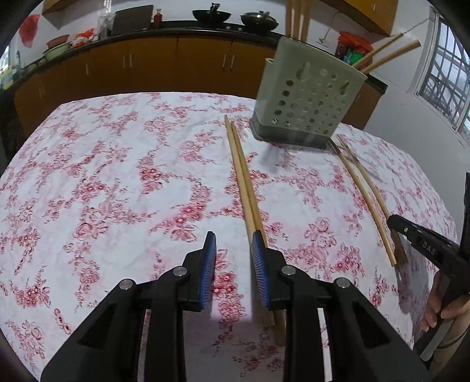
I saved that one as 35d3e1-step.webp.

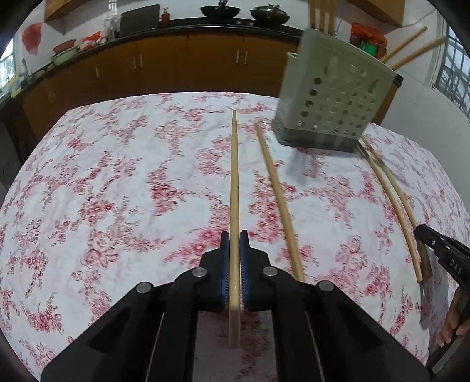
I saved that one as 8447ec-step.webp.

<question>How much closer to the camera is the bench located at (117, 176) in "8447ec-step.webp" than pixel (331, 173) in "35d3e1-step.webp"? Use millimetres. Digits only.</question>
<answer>72</answer>
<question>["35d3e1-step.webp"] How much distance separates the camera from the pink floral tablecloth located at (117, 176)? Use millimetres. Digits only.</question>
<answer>158</answer>
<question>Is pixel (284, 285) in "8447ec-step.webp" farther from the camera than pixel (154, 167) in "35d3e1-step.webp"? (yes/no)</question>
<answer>no</answer>
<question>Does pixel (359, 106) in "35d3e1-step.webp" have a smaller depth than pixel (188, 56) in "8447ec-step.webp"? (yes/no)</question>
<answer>no</answer>
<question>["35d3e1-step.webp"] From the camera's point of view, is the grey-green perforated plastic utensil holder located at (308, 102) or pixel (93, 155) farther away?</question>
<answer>grey-green perforated plastic utensil holder located at (308, 102)</answer>
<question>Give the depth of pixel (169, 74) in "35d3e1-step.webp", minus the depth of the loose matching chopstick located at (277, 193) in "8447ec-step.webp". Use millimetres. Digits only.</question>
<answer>914</answer>
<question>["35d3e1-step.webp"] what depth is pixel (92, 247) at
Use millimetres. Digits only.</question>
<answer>108</answer>
